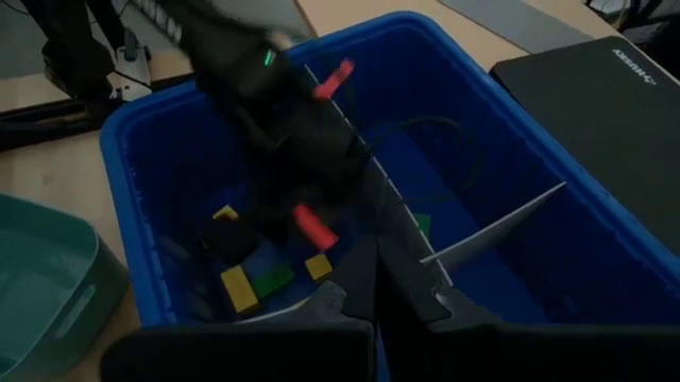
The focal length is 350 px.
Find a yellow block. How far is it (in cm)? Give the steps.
Position in the image: (235, 280)
Opposite edges: (230, 270), (249, 311)
Span in pixels = sqrt((249 - 230)**2 + (311 - 270)**2) = 45 px
True span ~ 6.0 cm
Distance from the camera = focal length * true span / span in pixels = 350 * 6.0 / 45 = 46.7 cm
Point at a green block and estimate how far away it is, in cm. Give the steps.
Position in the image: (272, 281)
Opposite edges: (253, 291), (291, 269)
Span in pixels = sqrt((291 - 253)**2 + (291 - 269)**2) = 44 px
True span ~ 5.8 cm
Distance from the camera = focal length * true span / span in pixels = 350 * 5.8 / 44 = 46.1 cm
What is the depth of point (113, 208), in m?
0.547
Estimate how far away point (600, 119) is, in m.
0.641
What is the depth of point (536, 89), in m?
0.668
